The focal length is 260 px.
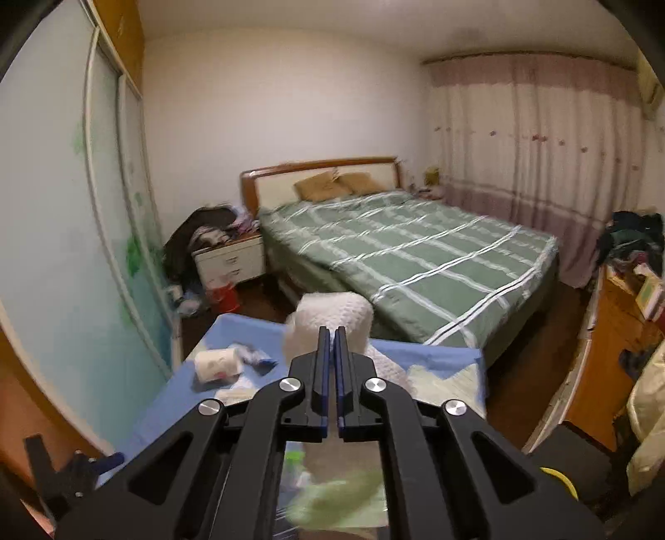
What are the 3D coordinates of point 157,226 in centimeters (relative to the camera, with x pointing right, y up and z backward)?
(-157.8, 42.0, -193.9)

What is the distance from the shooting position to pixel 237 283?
210.9 centimetres

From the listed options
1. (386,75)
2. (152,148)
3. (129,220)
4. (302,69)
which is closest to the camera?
(129,220)

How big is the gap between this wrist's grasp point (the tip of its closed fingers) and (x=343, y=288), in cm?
108.1

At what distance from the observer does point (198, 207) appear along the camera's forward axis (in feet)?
6.914

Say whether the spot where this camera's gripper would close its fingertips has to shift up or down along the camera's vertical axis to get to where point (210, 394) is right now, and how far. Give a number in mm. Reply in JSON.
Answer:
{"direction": "down", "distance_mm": 207}

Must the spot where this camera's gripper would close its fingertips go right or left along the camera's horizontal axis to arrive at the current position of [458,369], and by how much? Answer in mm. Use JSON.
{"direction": "right", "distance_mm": 246}

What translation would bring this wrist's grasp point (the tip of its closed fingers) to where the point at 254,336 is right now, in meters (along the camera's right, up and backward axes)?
(-0.177, -0.114, -0.436)

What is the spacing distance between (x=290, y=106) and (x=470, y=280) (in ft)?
7.508

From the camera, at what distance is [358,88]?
238.9cm

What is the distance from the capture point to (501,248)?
4.460ft

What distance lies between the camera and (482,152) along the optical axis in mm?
2437

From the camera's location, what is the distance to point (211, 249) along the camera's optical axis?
1905 mm

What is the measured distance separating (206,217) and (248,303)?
31.88 inches

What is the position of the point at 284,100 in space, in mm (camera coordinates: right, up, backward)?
(-451, 1721, -2111)

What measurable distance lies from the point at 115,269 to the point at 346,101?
272.4cm

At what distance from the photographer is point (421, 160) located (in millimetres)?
3162

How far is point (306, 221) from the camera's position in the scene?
202.3 centimetres

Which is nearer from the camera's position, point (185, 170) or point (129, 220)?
point (129, 220)

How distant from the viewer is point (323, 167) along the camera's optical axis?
2511 mm

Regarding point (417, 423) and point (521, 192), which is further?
point (521, 192)

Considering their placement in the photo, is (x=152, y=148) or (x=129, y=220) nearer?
(x=129, y=220)

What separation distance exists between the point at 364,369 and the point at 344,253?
53.00 inches

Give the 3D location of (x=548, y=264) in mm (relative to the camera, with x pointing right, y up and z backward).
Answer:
(1444, 52, -1222)

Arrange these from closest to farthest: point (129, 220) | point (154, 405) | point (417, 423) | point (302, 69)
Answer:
point (417, 423)
point (154, 405)
point (129, 220)
point (302, 69)

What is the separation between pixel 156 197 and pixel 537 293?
3.014 meters

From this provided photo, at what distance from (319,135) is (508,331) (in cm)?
244.9
